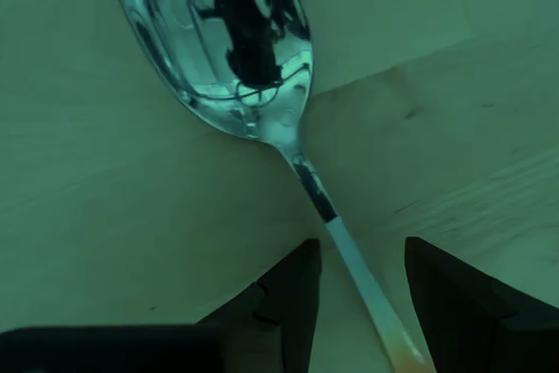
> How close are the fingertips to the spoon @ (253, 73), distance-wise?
64 mm
